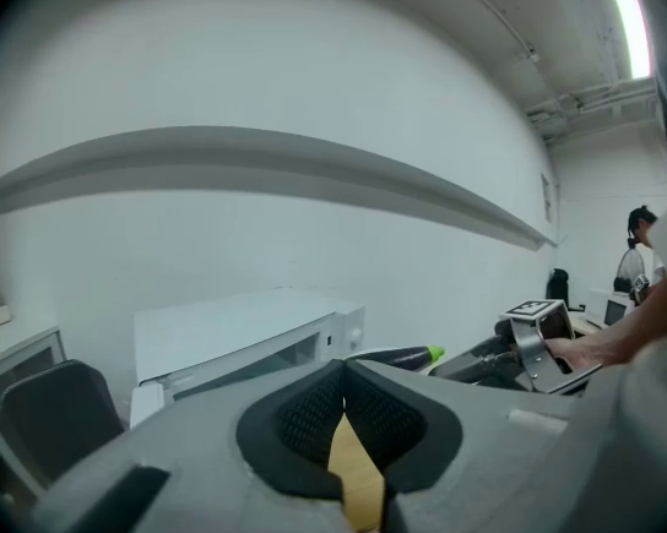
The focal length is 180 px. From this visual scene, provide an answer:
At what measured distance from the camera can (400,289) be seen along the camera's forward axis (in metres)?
0.835

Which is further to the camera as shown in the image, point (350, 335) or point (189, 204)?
point (189, 204)

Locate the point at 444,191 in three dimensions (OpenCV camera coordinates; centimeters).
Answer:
(56.4, -38.9, 82.3)

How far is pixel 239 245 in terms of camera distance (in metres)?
0.611

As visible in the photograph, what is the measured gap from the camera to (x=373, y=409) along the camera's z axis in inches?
2.92

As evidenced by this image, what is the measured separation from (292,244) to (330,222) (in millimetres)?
170

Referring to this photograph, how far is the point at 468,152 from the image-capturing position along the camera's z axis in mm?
758

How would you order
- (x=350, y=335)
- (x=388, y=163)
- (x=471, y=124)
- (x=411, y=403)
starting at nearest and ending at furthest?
(x=411, y=403) < (x=350, y=335) < (x=388, y=163) < (x=471, y=124)

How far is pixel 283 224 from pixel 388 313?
593mm

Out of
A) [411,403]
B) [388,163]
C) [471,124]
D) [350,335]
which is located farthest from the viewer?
[471,124]

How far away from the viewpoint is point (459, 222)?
95.3 cm

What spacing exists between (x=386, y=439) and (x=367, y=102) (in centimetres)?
85.9

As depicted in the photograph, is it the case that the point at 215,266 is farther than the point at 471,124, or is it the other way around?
the point at 471,124

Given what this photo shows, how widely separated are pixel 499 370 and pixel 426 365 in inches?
3.76

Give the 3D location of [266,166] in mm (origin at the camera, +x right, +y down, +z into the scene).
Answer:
(-247, -369, 618)

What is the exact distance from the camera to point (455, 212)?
0.938m

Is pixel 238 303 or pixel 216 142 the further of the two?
pixel 216 142

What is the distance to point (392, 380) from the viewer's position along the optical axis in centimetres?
7.6

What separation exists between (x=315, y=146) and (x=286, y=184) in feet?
0.568

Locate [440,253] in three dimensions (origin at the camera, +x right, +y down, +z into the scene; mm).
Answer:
(580, -76, 912)

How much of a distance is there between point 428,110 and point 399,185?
1.314ft

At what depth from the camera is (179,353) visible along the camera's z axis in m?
0.191

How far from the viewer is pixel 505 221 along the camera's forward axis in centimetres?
111.4
